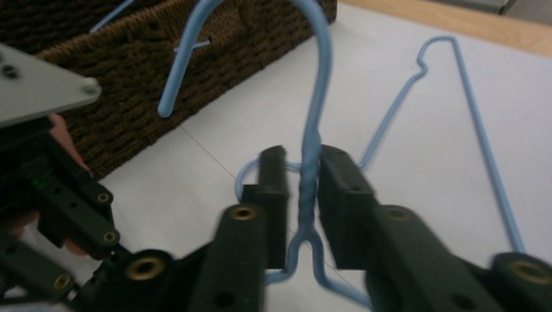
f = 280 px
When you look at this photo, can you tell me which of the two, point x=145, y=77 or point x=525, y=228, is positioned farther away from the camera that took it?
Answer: point x=145, y=77
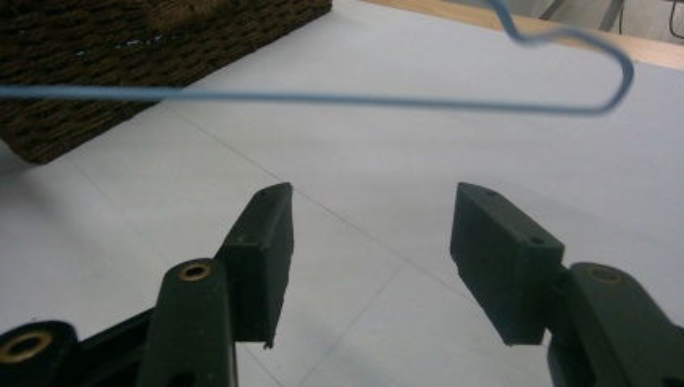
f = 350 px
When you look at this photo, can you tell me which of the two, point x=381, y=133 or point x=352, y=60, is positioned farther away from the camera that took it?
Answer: point x=352, y=60
